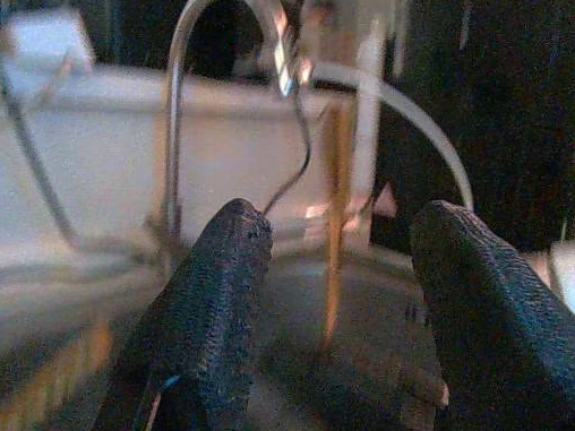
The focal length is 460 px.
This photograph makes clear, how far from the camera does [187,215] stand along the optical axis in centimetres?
62.9

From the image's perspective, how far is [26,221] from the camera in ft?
1.600

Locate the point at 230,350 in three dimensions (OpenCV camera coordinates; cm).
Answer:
(-0.8, 1.9, 6.7)

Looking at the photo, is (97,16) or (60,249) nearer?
(60,249)

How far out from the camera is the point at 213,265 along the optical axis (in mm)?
75

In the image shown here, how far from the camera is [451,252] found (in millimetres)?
82

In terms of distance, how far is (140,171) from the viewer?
22.14 inches

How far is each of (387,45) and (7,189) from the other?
1.695 ft

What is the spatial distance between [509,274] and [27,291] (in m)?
0.516

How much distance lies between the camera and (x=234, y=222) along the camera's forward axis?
8.9 cm

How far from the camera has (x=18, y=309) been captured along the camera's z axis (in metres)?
0.450

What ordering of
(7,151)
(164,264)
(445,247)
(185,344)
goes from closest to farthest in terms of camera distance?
(185,344)
(445,247)
(7,151)
(164,264)

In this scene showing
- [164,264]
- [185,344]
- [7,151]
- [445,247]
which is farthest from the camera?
[164,264]

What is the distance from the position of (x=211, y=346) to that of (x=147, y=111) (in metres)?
0.532

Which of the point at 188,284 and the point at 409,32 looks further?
the point at 409,32

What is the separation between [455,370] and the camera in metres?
0.077

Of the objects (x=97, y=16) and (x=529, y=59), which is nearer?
(x=529, y=59)

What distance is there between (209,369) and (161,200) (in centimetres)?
50.6

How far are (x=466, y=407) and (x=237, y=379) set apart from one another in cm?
3.6

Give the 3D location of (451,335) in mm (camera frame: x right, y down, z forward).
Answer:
(28, 21, 79)

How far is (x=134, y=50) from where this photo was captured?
23.97 inches

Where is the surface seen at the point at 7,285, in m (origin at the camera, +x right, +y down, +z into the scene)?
(-0.286, 0.071, 0.477)

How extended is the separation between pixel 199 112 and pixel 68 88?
173mm
